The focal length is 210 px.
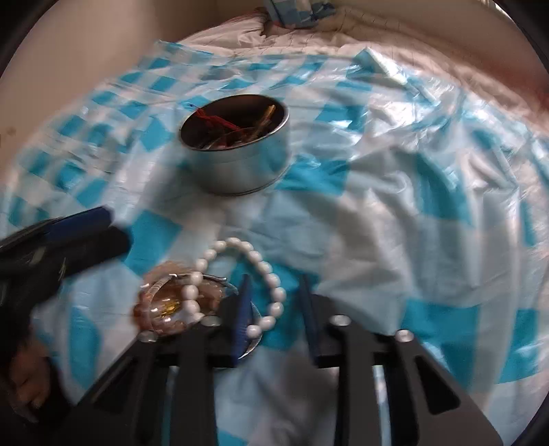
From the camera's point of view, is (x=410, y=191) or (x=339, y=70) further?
(x=339, y=70)

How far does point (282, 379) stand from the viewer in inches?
3.43

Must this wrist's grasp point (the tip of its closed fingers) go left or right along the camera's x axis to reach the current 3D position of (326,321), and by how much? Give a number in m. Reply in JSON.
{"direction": "right", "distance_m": 0.019}

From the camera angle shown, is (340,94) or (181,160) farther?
(340,94)

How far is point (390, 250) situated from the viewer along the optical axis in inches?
4.52

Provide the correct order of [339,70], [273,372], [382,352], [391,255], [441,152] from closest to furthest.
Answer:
[382,352]
[273,372]
[391,255]
[441,152]
[339,70]

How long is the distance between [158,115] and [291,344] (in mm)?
318

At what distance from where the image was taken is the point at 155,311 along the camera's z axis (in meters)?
0.113

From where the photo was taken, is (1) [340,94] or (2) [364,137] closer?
(2) [364,137]

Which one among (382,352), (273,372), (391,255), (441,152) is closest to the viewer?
(382,352)

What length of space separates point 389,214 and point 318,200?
0.051m

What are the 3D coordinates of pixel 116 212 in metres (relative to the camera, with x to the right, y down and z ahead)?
(-0.156, -0.017, 0.163)

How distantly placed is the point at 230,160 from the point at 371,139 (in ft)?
0.464

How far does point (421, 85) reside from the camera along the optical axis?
0.802 ft

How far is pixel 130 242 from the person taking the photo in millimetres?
84

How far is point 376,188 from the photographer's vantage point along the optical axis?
0.137 meters

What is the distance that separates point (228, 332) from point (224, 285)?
5.5 centimetres

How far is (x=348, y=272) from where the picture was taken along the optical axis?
0.384 ft

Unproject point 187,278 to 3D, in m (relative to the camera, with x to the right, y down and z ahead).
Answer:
(-0.056, 0.030, 0.122)

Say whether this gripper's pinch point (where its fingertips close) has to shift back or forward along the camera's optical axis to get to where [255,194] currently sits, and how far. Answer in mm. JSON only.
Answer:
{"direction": "forward", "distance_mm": 40}

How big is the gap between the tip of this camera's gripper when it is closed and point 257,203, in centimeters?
6.7

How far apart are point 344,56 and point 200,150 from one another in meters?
0.453

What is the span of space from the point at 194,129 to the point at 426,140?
217mm

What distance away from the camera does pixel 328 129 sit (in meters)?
0.202

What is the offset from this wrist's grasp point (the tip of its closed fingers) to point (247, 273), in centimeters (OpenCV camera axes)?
(-1.9, -0.9, 0.4)

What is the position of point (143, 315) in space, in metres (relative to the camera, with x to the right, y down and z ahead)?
(-0.086, 0.056, 0.110)

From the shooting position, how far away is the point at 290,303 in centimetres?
11.7
